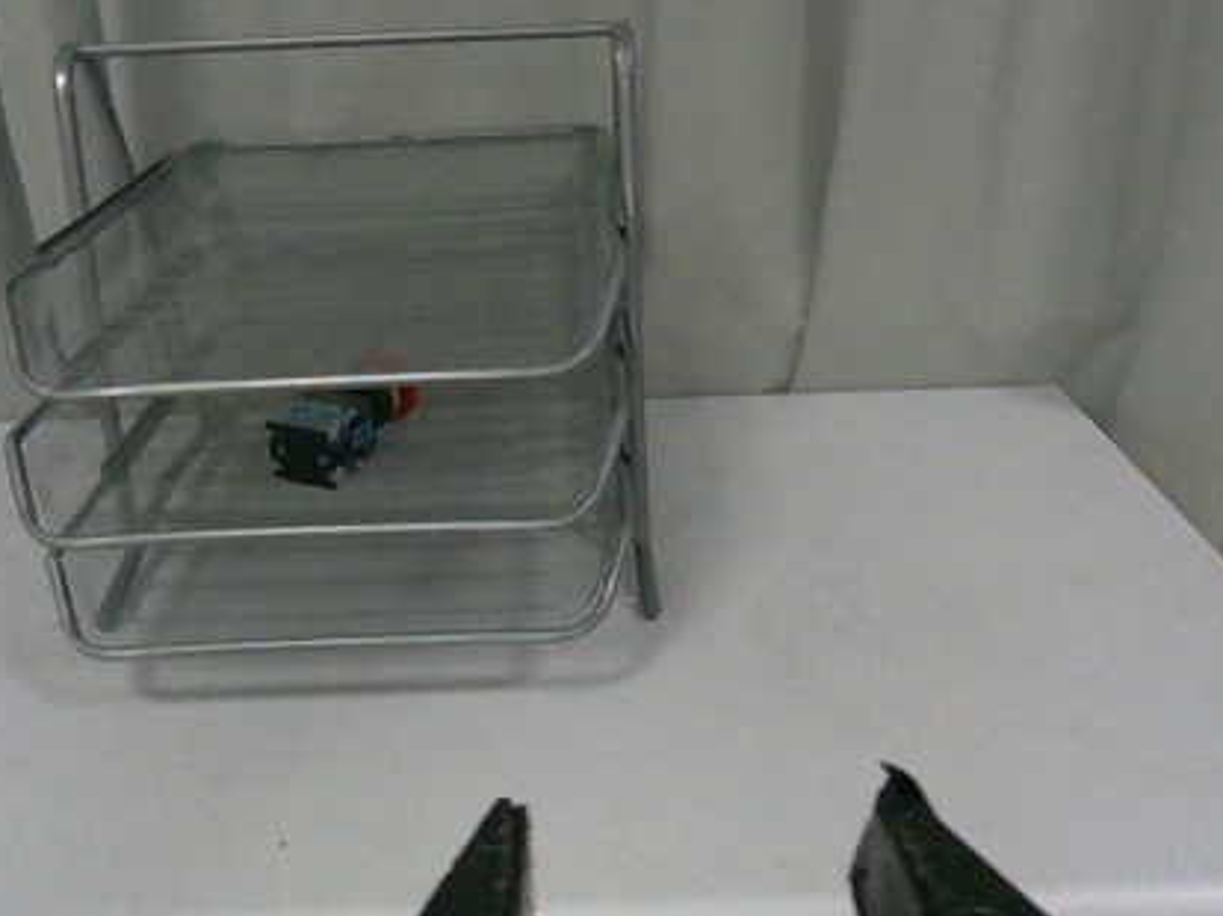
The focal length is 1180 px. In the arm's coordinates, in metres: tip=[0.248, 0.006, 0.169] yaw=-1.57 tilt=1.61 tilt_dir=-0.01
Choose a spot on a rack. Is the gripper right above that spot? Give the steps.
Rack: at (347, 376)
Spot straight below the gripper: below the picture
Gap right in the picture ~ -0.094 m
Gap up in the picture ~ 0.379 m
Picture right, in the arm's axes = (cos(yaw), sin(yaw)) = (cos(-1.57), sin(-1.57)) = (0.001, -1.000)
Picture up, in the arm's axes = (-sin(yaw), cos(yaw)) = (1.000, 0.001)
Move = gap right * picture right + gap up * picture up = -0.094 * (0.001, -1.000) + 0.379 * (1.000, 0.001) = (0.379, 0.094) m
Target = tip + move = (0.248, 0.006) + (0.379, 0.094) = (0.627, 0.100) m
Length of the move = sqrt(0.379**2 + 0.094**2) = 0.390 m
Lined up (within 0.02 m)? 0.390 >= 0.02, so no
